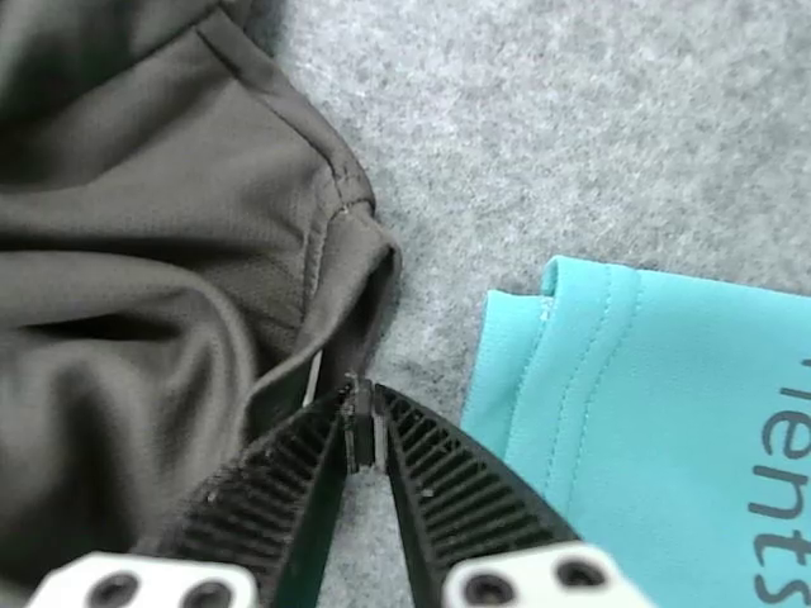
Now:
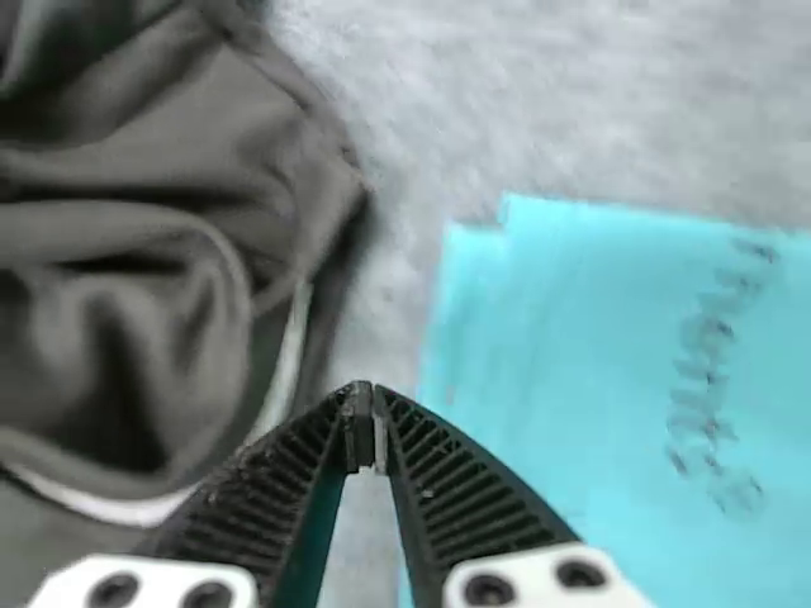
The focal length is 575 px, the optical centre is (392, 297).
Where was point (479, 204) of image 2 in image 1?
[520, 269]
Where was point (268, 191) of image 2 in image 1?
[277, 246]
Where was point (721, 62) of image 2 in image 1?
[784, 117]
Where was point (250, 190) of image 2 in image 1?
[257, 244]
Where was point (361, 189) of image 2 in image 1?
[384, 243]
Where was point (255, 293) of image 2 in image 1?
[258, 362]
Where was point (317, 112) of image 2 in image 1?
[335, 157]
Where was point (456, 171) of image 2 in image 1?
[491, 228]
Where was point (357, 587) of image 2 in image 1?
out of view
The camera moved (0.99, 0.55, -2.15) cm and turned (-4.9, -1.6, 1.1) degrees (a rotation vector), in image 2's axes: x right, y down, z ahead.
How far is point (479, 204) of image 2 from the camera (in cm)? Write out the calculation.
Same point in image 1: (520, 269)
Lens distortion: small
Corrected for the turn = (520, 269) rotated by (4.9, 1.6, -1.1) degrees = (537, 216)
Disparity in x = 537 − 479 = 58 px
Pixels from centre = 537 − 392 = 145 px
Depth = (focal length × move right − pixels from centre × move ahead) ÷ disparity = (575 × 0.99 − 145 × (-2.15)) ÷ 58 = (569.25 − (-311.75)) ÷ 58 = 881 ÷ 58 = 15.2 cm
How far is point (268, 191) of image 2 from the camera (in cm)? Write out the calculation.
Same point in image 1: (277, 246)
Lens distortion: small
Corrected for the turn = (277, 246) rotated by (4.9, 1.6, -1.1) degrees = (291, 198)
Disparity in x = 291 − 268 = 23 px
Pixels from centre = 291 − 392 = -101 px
Depth = (focal length × move right − pixels from centre × move ahead) ÷ disparity = (575 × 0.99 − (-101) × (-2.15)) ÷ 23 = (569.25 − 217.15) ÷ 23 = 352.1 ÷ 23 = 15.3 cm
